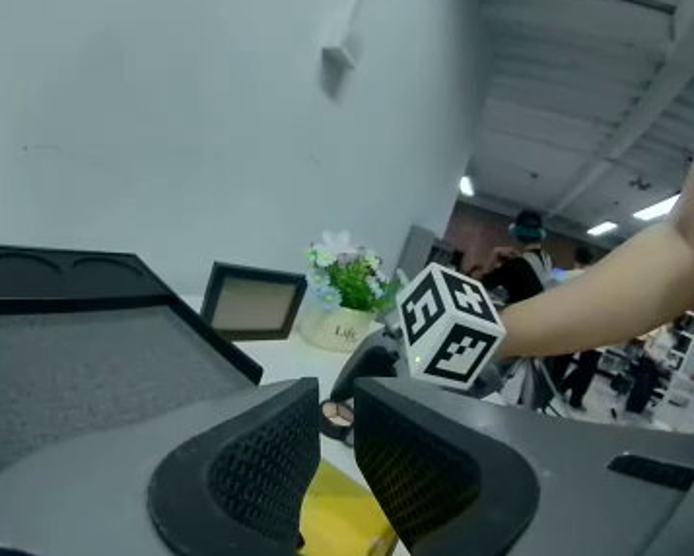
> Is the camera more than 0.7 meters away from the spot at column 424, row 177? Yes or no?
Yes.
